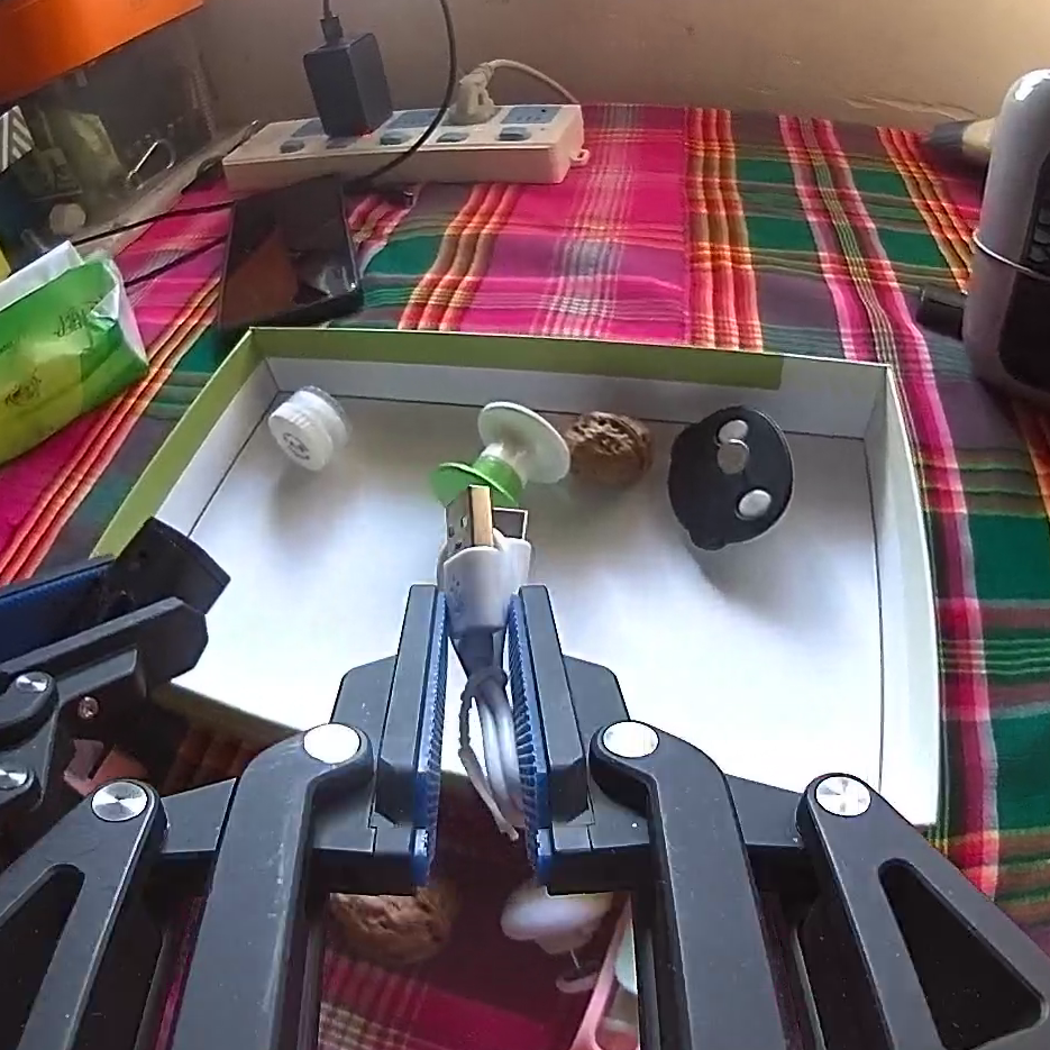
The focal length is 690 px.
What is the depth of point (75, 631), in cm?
14.9
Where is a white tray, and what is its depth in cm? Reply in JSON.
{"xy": [788, 650], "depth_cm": 17.4}
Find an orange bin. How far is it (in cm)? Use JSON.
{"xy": [65, 21], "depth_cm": 37.2}
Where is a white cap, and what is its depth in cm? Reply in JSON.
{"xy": [308, 427], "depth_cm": 23.5}
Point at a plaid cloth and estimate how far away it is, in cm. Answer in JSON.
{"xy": [764, 245], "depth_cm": 31.6}
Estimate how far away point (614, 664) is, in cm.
18.3
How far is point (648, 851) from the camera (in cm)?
6.4
